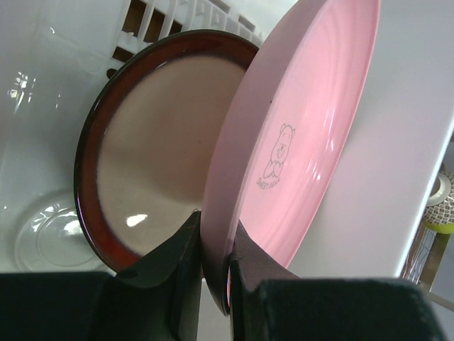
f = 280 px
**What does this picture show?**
A dark gripper holds a pink dish by its edge above a white rack or tray, where a cream dish with a dark brown rim is resting.

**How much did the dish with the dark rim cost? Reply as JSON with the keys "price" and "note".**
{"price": null, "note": "The price can't be told from the photo."}

**Would you need to slide right to line up with the maroon-rimmed cream plate @ column 152, row 149? Reply YES or NO.**
NO

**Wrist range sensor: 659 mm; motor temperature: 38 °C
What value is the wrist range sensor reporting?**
The wrist range sensor is reporting 659 mm.

**With 100 millimetres more along my pointing direction, would I still be short of the maroon-rimmed cream plate @ column 152, row 149? Reply YES or NO.**
NO

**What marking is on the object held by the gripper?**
A small line-drawn cartoon animal

